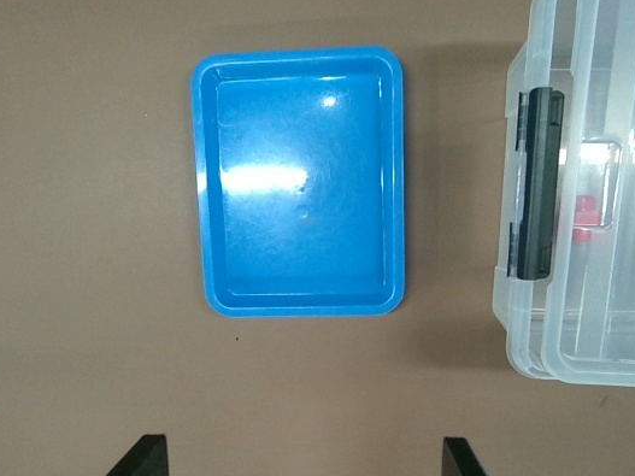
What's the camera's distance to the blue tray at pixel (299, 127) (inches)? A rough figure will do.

24 inches

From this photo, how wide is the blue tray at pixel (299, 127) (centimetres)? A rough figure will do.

26 centimetres

